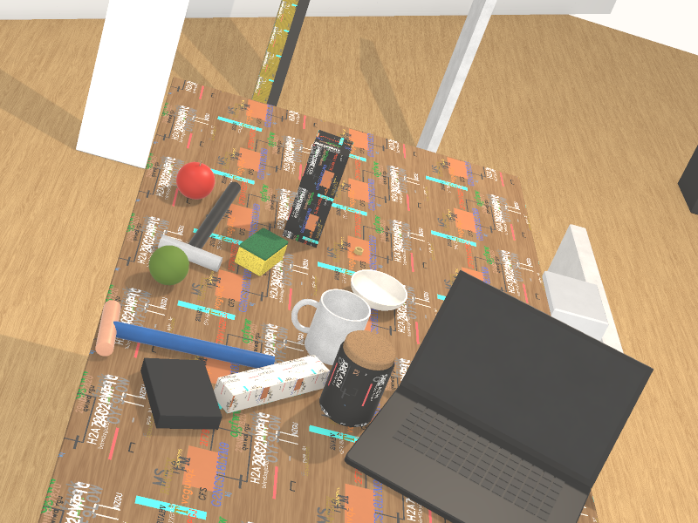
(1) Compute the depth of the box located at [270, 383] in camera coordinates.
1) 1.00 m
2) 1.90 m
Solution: 2
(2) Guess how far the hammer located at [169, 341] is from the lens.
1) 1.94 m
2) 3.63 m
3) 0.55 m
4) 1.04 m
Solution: 1
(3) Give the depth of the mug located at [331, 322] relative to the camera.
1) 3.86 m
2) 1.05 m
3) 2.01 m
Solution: 3
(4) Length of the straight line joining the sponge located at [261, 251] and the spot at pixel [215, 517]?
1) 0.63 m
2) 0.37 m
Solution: 1
